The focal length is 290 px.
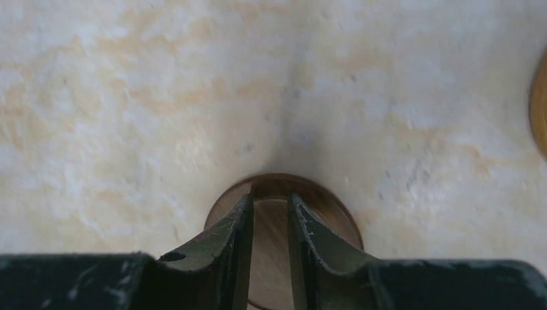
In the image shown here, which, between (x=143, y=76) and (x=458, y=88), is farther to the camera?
(x=143, y=76)

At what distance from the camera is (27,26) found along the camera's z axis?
0.581 ft

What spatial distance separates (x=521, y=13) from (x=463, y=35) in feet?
0.074

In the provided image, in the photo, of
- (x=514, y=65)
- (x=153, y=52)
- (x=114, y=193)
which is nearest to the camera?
(x=514, y=65)

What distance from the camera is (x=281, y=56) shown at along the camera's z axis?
0.146m

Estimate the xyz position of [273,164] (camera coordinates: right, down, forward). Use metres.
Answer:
(0.000, 0.005, 0.156)

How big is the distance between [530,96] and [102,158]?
0.745 feet

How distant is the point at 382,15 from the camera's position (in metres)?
0.133

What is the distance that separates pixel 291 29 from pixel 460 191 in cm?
11.3

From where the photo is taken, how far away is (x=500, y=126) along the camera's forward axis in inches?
5.08

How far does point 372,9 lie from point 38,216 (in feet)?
0.797

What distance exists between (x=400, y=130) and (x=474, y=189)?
0.146ft

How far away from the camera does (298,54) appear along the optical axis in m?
0.144

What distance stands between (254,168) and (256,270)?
5.7cm

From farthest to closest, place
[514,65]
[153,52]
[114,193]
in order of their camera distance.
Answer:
[114,193]
[153,52]
[514,65]

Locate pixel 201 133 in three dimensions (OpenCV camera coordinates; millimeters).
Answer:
(-40, -12, 162)

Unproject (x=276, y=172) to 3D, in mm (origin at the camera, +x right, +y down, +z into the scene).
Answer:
(2, 9, 156)

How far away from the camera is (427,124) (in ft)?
0.445

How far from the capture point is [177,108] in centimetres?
16.3

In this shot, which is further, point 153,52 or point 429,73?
point 153,52

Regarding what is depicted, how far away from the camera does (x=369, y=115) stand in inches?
5.56

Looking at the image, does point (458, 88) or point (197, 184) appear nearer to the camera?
point (458, 88)

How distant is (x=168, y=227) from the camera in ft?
0.581
